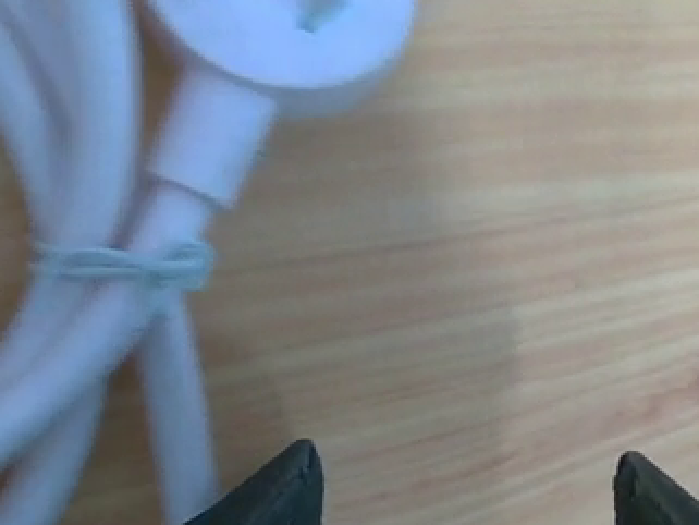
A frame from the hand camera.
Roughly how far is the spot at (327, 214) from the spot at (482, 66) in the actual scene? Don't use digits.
four centimetres

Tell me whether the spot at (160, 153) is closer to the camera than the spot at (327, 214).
yes

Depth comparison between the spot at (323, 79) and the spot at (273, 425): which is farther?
the spot at (273, 425)

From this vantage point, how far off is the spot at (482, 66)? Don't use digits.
sixteen centimetres

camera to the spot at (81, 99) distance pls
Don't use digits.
twelve centimetres

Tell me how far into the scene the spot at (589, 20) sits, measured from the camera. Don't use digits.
eighteen centimetres

